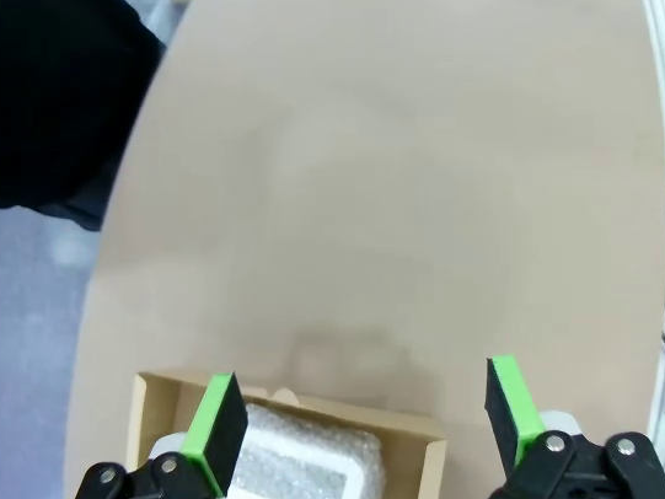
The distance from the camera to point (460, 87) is 17.0 inches.
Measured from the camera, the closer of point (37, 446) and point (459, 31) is point (459, 31).
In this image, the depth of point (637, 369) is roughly 14.0 inches.
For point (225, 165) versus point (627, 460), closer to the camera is point (627, 460).
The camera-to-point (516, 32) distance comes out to 17.3 inches.
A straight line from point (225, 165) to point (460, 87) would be 10.1 inches long.
